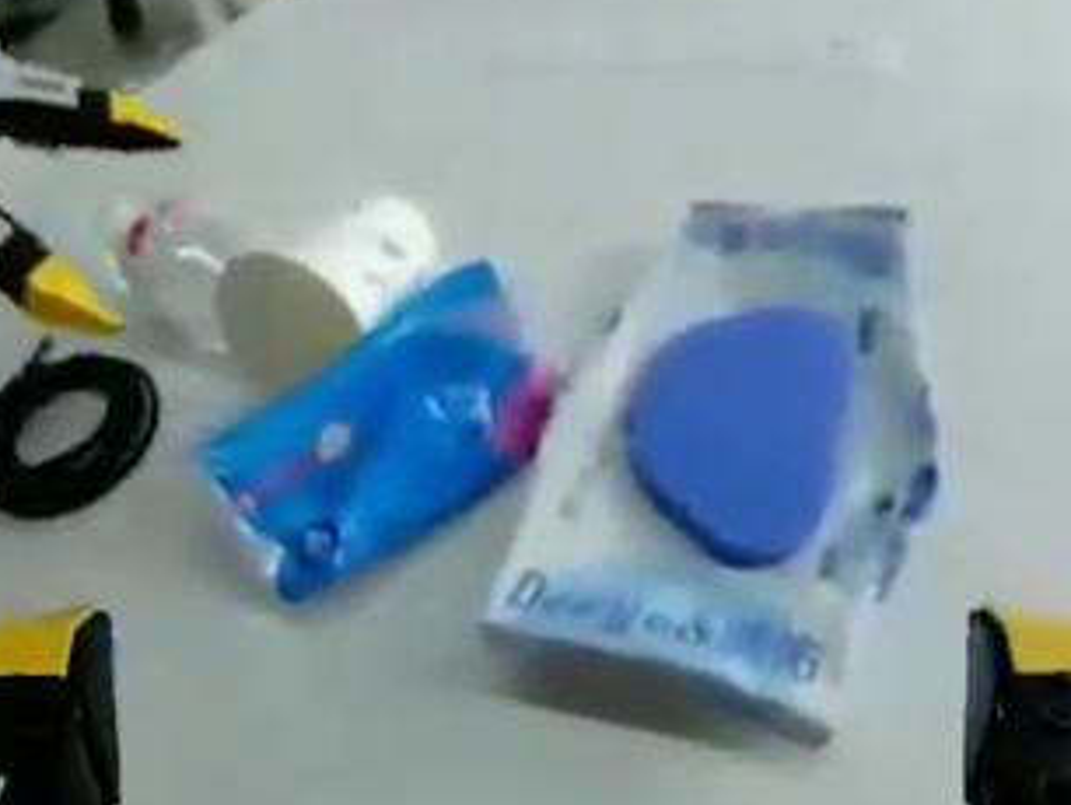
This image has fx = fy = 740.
Query: Suppose the bottle located at (173, 250) and a cup placed at the exact middle of the image trade positions. Which way does the bottle located at (173, 250) travel, left or right?
Result: right
Query: If you covered the right half of this photo with your hand, would most of the bottle located at (173, 250) still be visible?
Result: yes
Query: In image coordinates where y increases downward, which object has the bigger y value: the blue packet located at (428, 414) or the bottle located at (173, 250)?
Result: the blue packet
Query: If the image were rotated 180 degrees, which side would the white paper cup be on, left or right?
Result: right
Query: For someone being photographed and looking back at this camera, is the white paper cup on their right or left?
Result: right
Query: In top-left-origin pixel coordinates, would checking whether the y of the bottle located at (173, 250) is below the y of the blue packet located at (428, 414) numerically return true?
Result: yes
